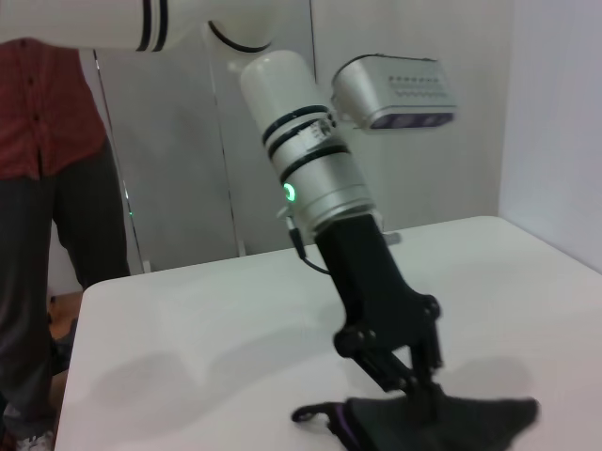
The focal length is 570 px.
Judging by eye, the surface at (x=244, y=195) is 195.9 cm from the camera.
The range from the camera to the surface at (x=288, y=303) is 63.2 cm.
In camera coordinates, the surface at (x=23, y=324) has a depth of 117.9 cm.
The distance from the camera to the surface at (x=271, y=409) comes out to 47.7 cm.
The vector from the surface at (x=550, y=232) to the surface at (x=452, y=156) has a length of 51.8 cm.
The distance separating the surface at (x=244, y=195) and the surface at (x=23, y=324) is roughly 91.5 cm.
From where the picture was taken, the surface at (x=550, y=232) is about 72.9 cm away.
